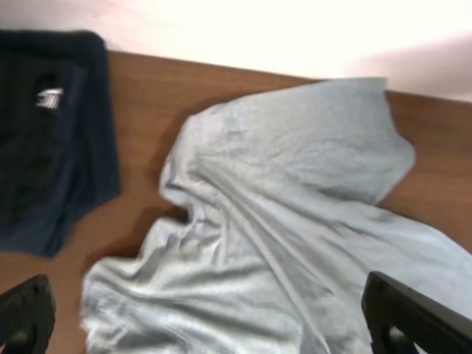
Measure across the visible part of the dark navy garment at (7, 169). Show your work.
Actual size ≈ 25.9 cm
Edges: (7, 31), (7, 250)
Size in pixels = 250 - 31 = 219 px
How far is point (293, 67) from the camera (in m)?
0.425
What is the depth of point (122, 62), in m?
0.423
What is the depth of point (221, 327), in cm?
37.0
